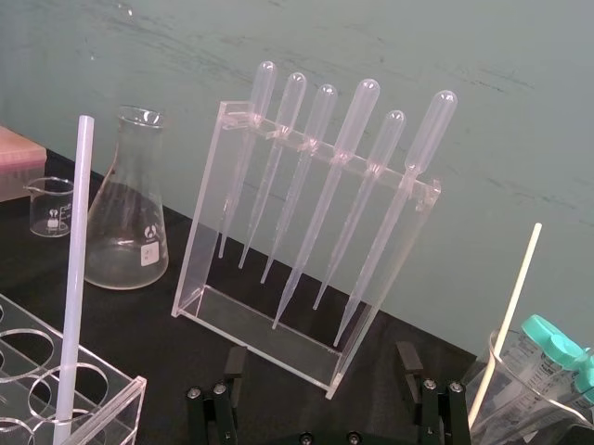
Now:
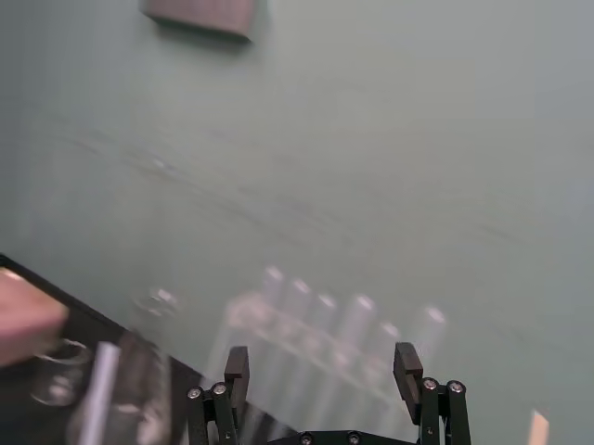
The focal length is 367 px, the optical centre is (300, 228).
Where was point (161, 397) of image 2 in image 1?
[158, 219]
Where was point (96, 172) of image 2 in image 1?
[57, 27]
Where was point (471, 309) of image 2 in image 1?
[471, 158]
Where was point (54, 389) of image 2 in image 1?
[49, 222]
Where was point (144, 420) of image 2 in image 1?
[142, 240]
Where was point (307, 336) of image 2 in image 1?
[307, 132]
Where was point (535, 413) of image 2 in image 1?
[521, 255]
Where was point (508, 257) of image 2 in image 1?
[515, 99]
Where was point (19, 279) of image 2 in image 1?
out of view
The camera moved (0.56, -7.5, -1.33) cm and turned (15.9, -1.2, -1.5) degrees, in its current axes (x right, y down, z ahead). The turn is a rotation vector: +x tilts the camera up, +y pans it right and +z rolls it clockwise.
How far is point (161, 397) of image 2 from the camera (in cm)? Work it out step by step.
Match in image 1: (158, 219)
Lens distortion: small
Corrected for the turn = (158, 219) rotated by (-15.9, 1.2, 1.5) degrees = (162, 319)
Disparity in y = 319 - 397 = -78 px
Pixels from centre = 319 - 228 = 91 px
Depth = (focal length * move down - pixels from centre * move ahead) / disparity = (367 * (-7.5) - 91 * (-1.33)) / (-78) = (-2752.5 - (-121.03)) / (-78) = -2631.47 / (-78) = 33.7 cm
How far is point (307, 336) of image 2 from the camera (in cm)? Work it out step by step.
Match in image 1: (307, 132)
Lens distortion: small
Corrected for the turn = (307, 132) rotated by (-15.9, 1.2, 1.5) degrees = (316, 236)
Disparity in y = 236 - 336 = -100 px
Pixels from centre = 236 - 228 = 8 px
Depth = (focal length * move down - pixels from centre * move ahead) / disparity = (367 * (-7.5) - 8 * (-1.33)) / (-100) = (-2752.5 - (-10.64)) / (-100) = -2741.86 / (-100) = 27.4 cm
